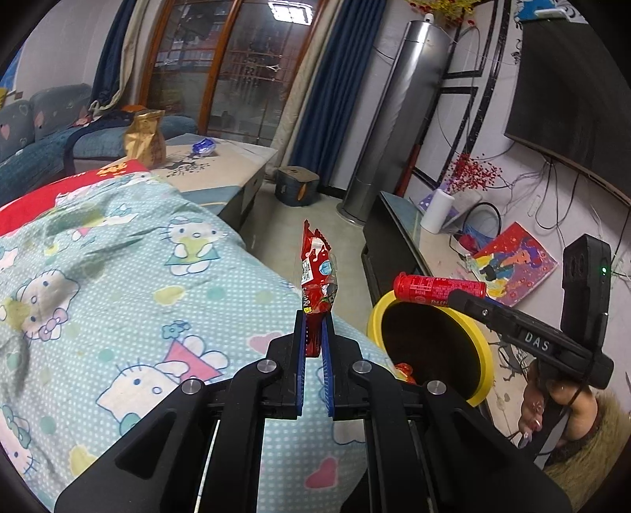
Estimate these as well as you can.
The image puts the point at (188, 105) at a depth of one hundred eighty-eight centimetres.
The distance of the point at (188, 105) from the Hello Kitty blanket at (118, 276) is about two hundred fifty-five centimetres.
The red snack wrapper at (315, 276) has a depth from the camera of twelve centimetres.
